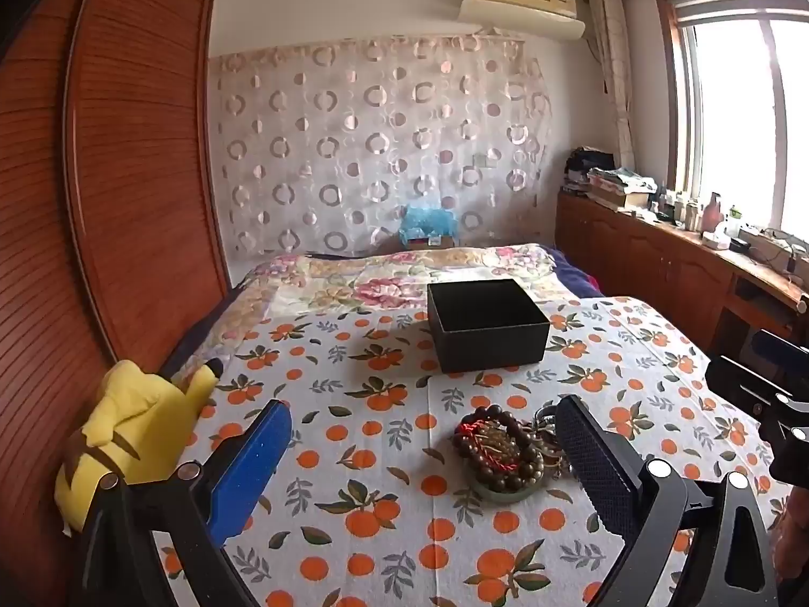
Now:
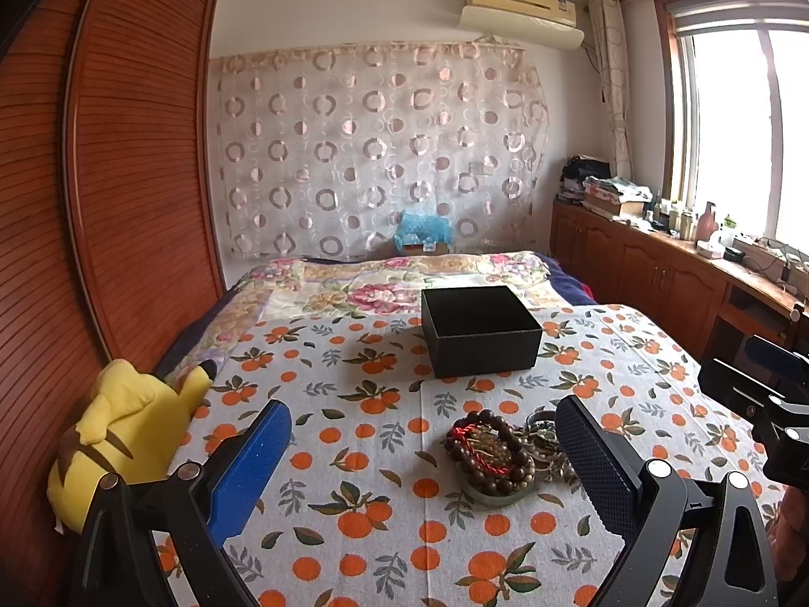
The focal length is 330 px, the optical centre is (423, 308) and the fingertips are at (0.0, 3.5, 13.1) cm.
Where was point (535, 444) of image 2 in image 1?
[544, 439]
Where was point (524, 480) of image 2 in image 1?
[533, 476]
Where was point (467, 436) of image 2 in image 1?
[475, 432]
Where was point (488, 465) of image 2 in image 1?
[497, 461]
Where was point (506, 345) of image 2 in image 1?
[513, 339]
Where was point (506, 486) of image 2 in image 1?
[515, 483]
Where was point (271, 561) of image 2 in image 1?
[278, 561]
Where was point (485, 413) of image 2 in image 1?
[493, 409]
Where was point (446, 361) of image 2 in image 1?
[453, 356]
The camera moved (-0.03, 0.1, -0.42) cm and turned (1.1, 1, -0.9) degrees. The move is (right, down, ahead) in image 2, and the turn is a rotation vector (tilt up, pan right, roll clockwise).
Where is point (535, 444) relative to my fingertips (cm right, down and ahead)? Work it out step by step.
Same point in image 1: (544, 439)
Lens distortion: too large to triangulate
Depth by eye ≈ 26.8 cm
Right of the camera ≈ 10.1 cm
Down from the camera ≈ 12.3 cm
From the fingertips = (right, down, depth) - fingertips = (10.1, 12.3, 26.8) - (0.0, 3.5, 13.1) = (10.1, 8.8, 13.7) cm
If I closed now, would that point be between the fingertips? no
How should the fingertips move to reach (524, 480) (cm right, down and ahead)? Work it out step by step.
Same point in image 1: (533, 476)
Lens distortion: too large to triangulate
Depth by eye ≈ 23.7 cm
Right of the camera ≈ 8.4 cm
Down from the camera ≈ 14.3 cm
From the fingertips = (right, down, depth) - fingertips = (8.4, 14.3, 23.7) - (0.0, 3.5, 13.1) = (8.4, 10.8, 10.6) cm
If I closed now, would that point be between the fingertips? no
